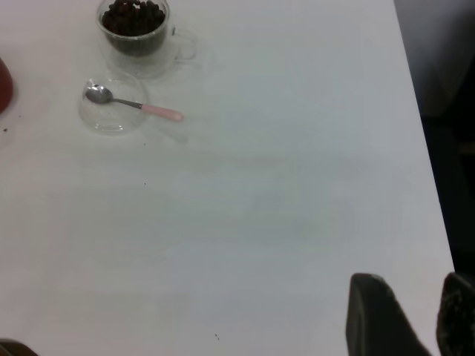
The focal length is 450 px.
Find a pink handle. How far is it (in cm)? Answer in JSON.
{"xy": [168, 114], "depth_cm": 55.5}
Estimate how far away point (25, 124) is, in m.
0.54
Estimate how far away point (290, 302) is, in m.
0.46
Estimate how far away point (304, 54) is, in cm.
61.3
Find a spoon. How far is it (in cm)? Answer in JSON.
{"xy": [98, 94], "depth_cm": 56.2}
